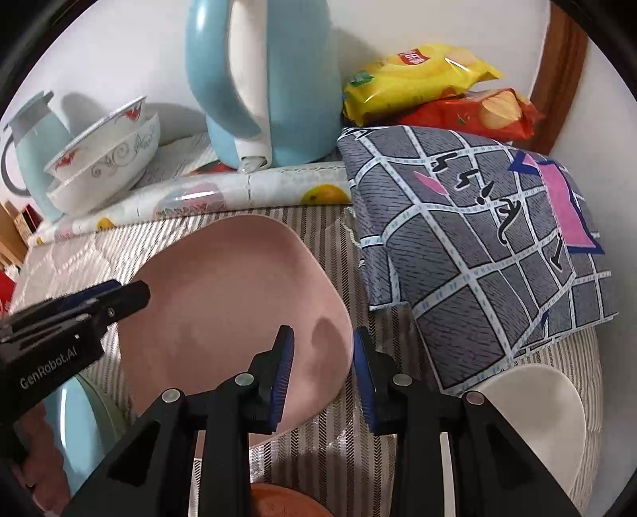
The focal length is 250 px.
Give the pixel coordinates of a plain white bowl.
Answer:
(550, 422)

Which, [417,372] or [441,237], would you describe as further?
[417,372]

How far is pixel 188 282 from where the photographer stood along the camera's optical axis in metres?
0.16

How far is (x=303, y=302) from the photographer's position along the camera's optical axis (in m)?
0.15

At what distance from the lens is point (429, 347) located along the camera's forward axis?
4.10 inches

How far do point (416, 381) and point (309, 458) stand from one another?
0.09 metres

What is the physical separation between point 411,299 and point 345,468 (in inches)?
4.12

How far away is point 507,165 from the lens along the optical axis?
0.456 ft

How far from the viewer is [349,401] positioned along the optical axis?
0.425 ft

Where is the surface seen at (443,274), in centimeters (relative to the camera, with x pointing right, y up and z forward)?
(5.5, -0.2, 10.3)

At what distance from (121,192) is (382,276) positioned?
1.009 feet

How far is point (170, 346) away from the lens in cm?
14.3

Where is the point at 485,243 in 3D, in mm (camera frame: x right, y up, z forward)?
(100, 17, 127)

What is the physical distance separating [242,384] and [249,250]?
0.370 feet

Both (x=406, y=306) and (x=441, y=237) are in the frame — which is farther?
(x=406, y=306)

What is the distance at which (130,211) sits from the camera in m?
0.19

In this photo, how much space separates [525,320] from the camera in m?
0.10

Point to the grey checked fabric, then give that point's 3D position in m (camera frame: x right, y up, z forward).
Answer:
(478, 239), at (0.092, 0.019, 0.124)

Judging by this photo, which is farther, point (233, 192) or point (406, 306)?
point (233, 192)
